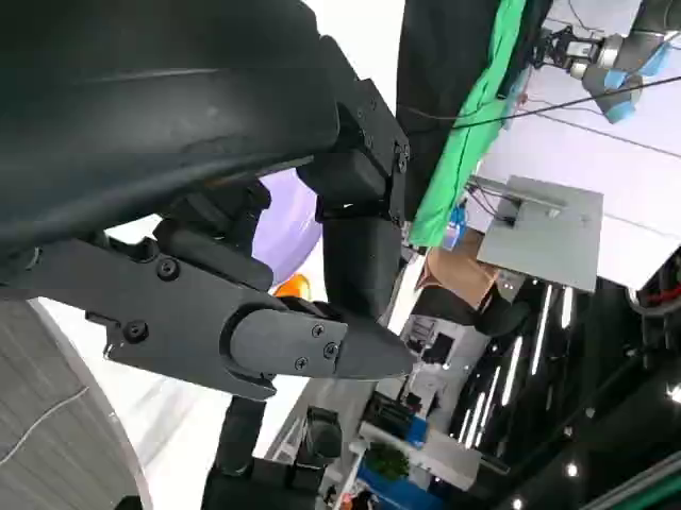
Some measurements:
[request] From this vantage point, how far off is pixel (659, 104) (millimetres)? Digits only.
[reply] 1804
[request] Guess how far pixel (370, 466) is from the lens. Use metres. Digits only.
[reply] 5.982
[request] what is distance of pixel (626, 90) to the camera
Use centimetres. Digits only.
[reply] 118.3
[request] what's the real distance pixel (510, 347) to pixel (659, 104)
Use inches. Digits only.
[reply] 189.9
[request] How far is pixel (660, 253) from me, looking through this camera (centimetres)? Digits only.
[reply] 218.1
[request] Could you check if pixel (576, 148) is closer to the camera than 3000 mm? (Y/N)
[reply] Y
